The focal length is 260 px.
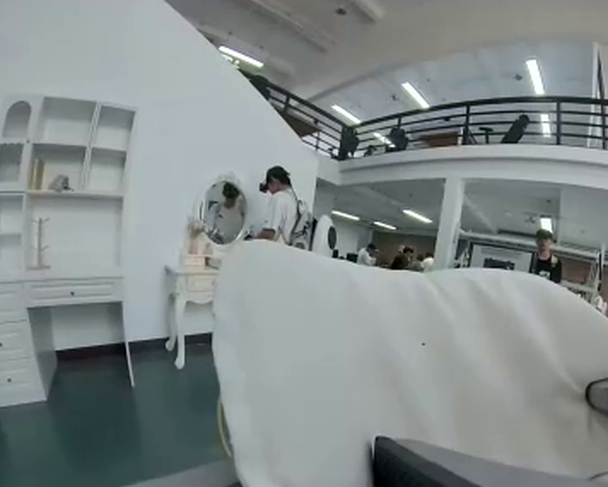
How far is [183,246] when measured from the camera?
222.3 cm

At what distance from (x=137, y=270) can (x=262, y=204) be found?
4.235 ft

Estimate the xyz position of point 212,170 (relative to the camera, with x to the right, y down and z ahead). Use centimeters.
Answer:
(-80.8, -66.4, 234.6)

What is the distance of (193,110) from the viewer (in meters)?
2.188

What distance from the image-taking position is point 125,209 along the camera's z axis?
188.1 cm

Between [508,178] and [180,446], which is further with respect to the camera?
[508,178]

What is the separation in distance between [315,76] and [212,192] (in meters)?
5.193

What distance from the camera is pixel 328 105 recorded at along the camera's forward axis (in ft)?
23.910

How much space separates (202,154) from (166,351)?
1.716 m

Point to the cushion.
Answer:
(397, 381)

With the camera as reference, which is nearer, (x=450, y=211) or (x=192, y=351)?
(x=192, y=351)

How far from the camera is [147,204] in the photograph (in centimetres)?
202.6

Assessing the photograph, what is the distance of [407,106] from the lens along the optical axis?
647.0 cm

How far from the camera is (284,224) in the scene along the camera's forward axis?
193.6 centimetres

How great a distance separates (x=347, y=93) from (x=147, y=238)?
21.044 ft

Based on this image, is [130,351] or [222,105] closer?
[130,351]

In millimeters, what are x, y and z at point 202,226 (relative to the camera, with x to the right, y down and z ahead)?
(-871, -165, 2257)

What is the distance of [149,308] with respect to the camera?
80.84 inches
